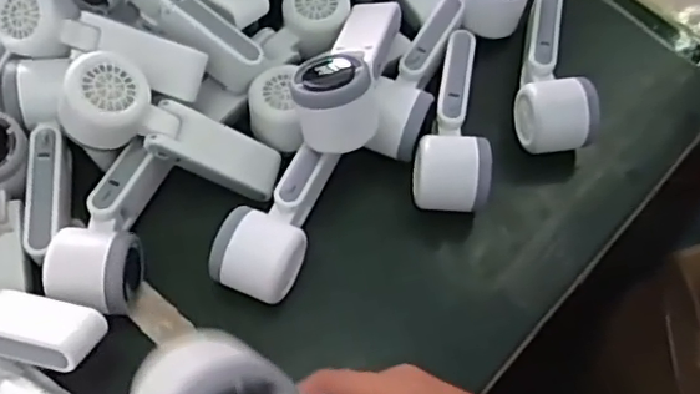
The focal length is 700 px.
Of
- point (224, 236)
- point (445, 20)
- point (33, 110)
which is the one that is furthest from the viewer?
point (445, 20)

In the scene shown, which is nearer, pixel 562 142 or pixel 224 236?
pixel 224 236

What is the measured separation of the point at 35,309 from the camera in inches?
17.56

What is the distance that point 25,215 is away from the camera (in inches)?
19.89

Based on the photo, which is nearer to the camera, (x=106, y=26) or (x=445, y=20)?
(x=106, y=26)

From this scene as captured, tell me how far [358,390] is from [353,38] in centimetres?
33.0

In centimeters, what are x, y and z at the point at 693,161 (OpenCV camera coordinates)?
(45.6, -4.7, 93.1)

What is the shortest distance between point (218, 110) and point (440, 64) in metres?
0.189

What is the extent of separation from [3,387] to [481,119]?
1.358ft

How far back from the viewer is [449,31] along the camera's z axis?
0.611 m

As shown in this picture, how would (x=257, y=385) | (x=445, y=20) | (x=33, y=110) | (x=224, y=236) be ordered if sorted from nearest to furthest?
(x=257, y=385)
(x=224, y=236)
(x=33, y=110)
(x=445, y=20)

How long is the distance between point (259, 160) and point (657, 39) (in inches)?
15.11

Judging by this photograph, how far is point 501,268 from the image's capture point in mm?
552

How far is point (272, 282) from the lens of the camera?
19.12 inches

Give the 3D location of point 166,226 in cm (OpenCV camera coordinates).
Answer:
(-14.3, 2.3, 54.6)

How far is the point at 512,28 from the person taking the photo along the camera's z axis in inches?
25.40

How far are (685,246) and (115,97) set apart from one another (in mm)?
831

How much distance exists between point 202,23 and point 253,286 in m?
0.207

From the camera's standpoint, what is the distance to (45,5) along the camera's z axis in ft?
1.749

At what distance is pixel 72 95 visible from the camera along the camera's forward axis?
1.590 ft

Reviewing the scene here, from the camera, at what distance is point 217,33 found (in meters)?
0.546

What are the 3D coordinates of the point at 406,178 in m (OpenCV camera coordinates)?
(0.046, -0.014, 0.573)
